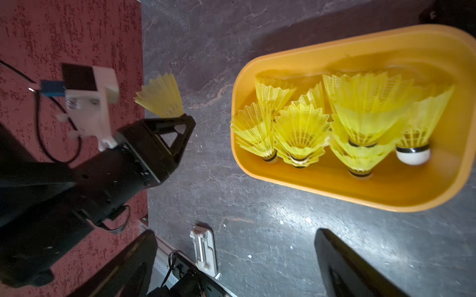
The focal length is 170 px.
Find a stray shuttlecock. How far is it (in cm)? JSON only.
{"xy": [301, 125], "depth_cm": 22.1}
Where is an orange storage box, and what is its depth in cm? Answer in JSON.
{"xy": [430, 53], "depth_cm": 15.6}
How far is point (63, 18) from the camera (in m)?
0.408
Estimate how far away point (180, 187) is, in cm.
47.0
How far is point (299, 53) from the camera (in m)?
0.202
